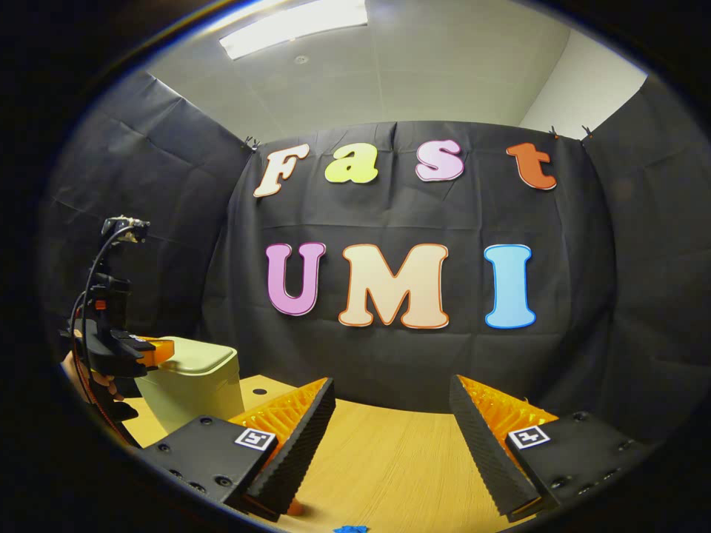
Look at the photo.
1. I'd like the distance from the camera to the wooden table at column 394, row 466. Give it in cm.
33.4 centimetres
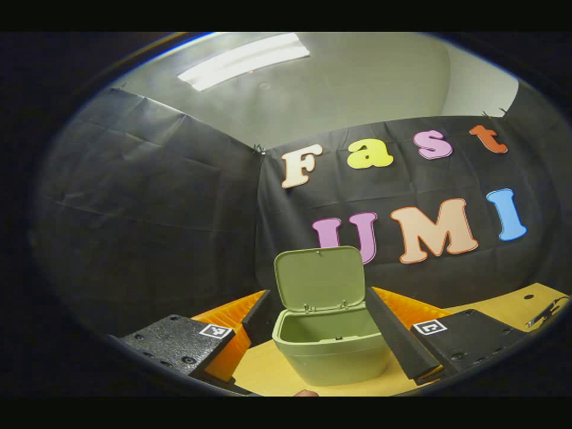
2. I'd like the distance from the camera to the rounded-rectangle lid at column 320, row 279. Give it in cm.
37.0 centimetres
